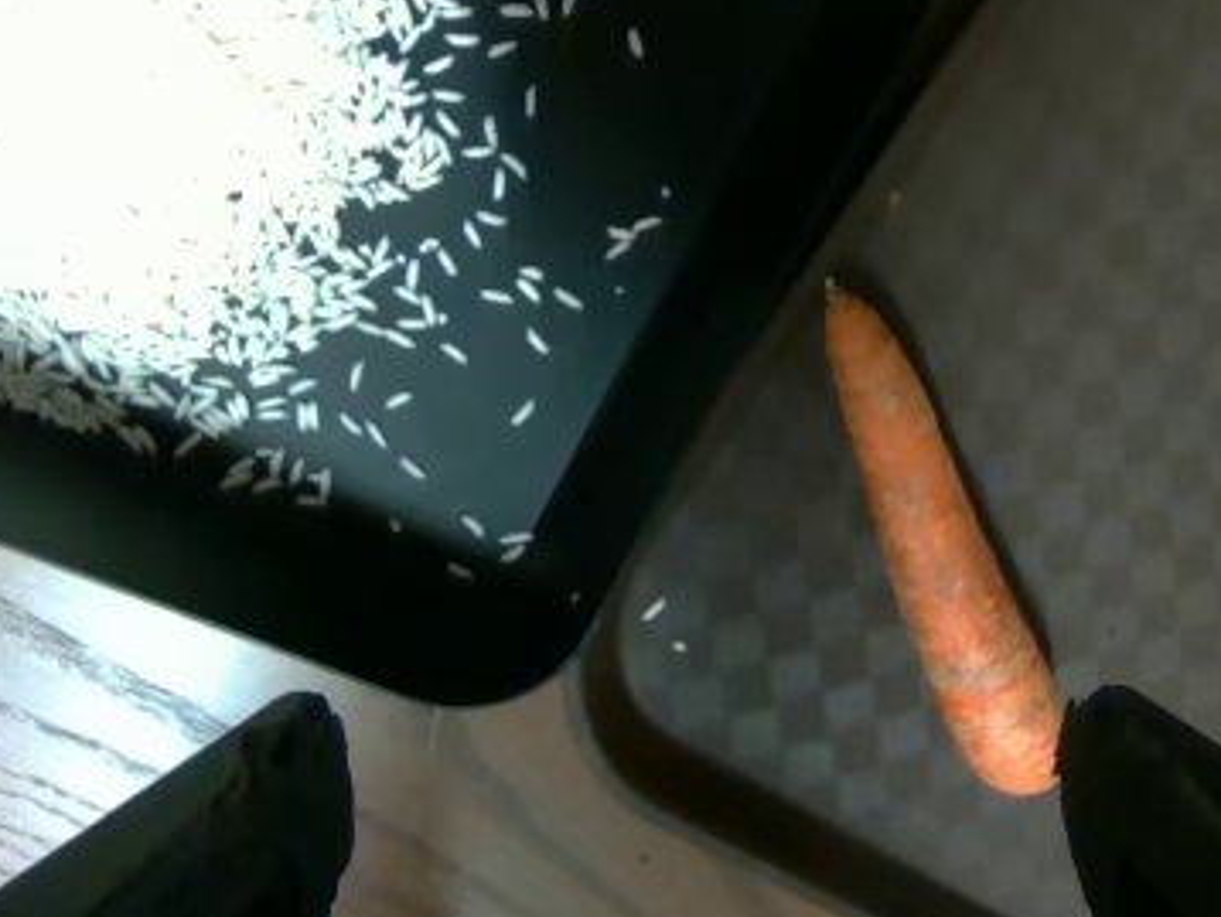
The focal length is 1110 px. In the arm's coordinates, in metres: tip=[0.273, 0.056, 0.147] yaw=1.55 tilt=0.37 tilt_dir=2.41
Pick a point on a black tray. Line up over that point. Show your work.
Black tray: pixel (352, 591)
Where the gripper would land: (519, 388)
Offset right in the image ≈ -0.037 m
Offset up in the image ≈ -0.041 m
Image right, in the arm's axes = (cos(yaw), sin(yaw)) = (cos(1.55), sin(1.55)) = (0.021, 1.000)
Image up, in the arm's axes = (-sin(yaw), cos(yaw)) = (-1.000, 0.021)
Move = offset right × image right + offset up × image up = -0.037 × (0.021, 1.000) + (-0.041) × (-1.000, 0.021) = (0.040, -0.038) m
New position = tip + move = (0.273, 0.056) + (0.040, -0.038) = (0.313, 0.018) m
Distance to move = √(0.040² + (-0.038)²) = 0.055 m
Lined up already (within 0.02 m)? 0.055 ≥ 0.02, so no
